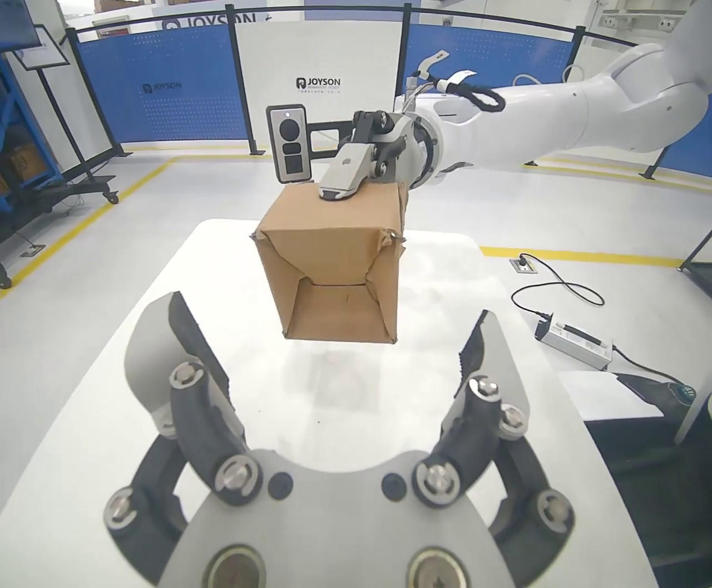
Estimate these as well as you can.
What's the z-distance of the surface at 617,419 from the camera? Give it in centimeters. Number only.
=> 51.9
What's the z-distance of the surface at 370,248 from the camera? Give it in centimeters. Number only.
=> 13.6
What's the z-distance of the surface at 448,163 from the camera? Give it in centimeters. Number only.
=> 28.3
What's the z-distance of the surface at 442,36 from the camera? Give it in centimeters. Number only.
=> 202.9
